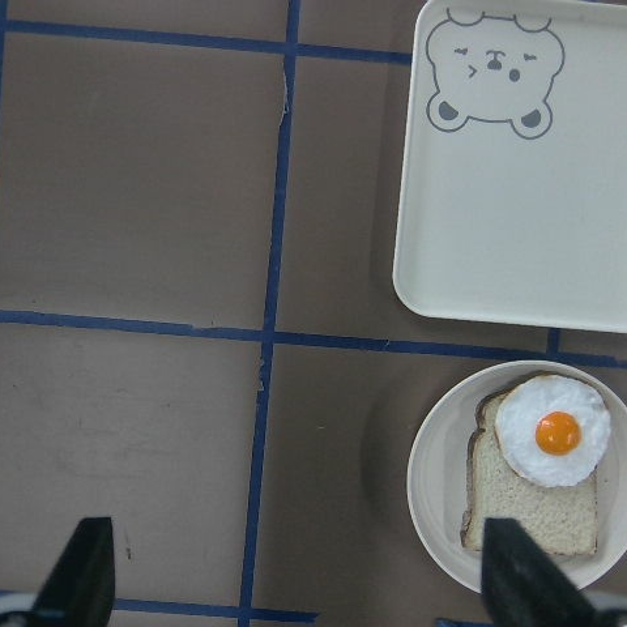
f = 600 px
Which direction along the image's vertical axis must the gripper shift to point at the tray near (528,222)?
up
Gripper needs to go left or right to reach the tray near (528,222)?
right
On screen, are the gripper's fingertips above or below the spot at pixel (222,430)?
below
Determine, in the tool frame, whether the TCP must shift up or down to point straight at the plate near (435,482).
down
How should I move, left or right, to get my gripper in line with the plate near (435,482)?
right
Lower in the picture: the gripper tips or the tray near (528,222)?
the gripper tips
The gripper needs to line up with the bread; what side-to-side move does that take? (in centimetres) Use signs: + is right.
24.2
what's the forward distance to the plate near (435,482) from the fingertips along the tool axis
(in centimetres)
33.2
